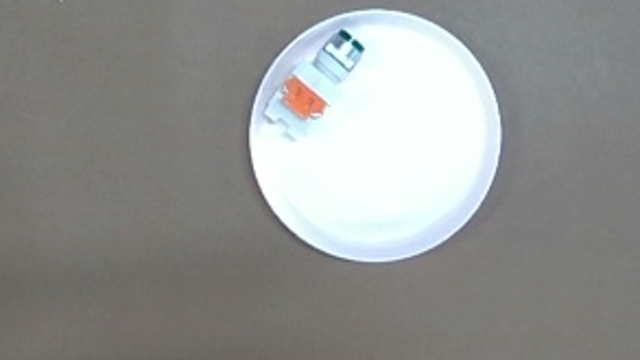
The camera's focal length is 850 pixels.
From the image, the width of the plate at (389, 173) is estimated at 7 inches.
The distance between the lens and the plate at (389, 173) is 25 inches.
